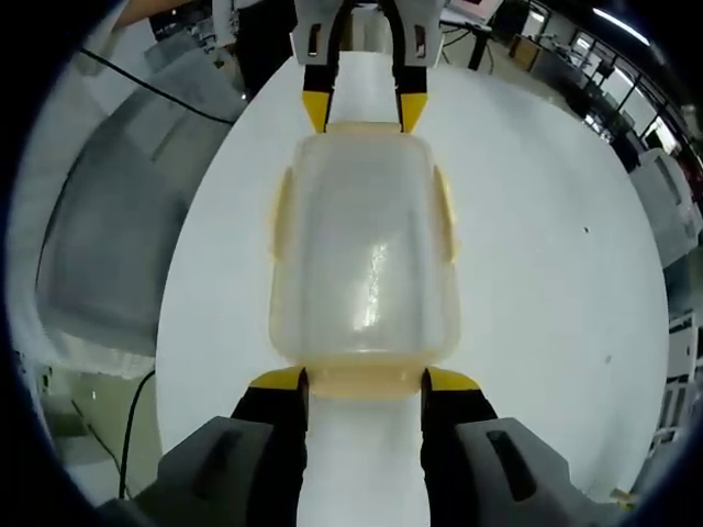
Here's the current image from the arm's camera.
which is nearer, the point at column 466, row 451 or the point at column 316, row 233 the point at column 466, row 451
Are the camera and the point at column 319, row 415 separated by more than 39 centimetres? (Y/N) N
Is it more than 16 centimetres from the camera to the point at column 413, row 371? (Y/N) N
